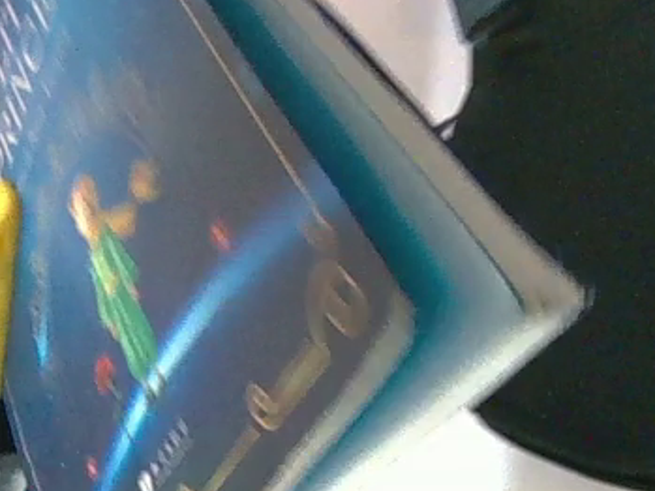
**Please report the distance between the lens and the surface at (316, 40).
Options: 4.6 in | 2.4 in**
4.6 in

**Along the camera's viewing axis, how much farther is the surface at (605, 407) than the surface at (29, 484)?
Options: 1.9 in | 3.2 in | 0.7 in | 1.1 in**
3.2 in

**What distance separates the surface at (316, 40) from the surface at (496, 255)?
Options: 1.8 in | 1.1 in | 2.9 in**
1.8 in

